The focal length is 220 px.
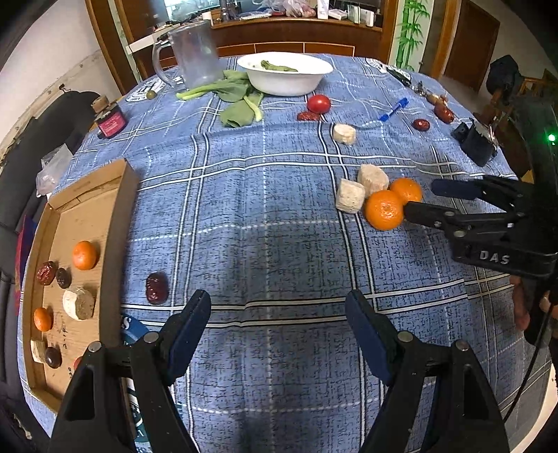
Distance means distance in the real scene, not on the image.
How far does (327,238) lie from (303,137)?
0.446ft

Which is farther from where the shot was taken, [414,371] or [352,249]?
[352,249]

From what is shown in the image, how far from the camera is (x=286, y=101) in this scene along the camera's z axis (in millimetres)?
292

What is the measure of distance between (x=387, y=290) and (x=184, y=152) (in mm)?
275

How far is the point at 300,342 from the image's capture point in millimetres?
142

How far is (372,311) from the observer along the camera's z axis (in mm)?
88

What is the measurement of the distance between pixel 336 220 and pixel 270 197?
6.6 cm

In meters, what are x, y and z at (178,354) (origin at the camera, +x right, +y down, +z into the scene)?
(-0.039, 0.049, 0.066)

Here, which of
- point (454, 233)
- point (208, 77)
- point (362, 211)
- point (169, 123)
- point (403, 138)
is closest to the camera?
point (454, 233)

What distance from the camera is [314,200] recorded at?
20.0 centimetres

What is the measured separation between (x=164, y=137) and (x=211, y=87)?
0.13 m

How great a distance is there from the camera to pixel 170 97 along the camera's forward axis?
0.35m

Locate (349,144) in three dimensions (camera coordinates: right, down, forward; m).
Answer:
(0.085, -0.100, 0.240)

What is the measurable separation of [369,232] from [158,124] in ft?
1.17

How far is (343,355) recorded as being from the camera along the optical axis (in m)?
0.14

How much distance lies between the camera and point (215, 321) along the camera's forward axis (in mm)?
150

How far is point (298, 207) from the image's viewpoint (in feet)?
0.65

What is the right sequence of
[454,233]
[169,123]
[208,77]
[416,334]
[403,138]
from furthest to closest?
[208,77]
[169,123]
[403,138]
[416,334]
[454,233]

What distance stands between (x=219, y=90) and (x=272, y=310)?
14.08 inches

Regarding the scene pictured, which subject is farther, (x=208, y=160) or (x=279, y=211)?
(x=208, y=160)

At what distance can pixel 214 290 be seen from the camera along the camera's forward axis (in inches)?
6.41

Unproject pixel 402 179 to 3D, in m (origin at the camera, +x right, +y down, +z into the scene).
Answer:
(0.121, -0.047, 0.183)
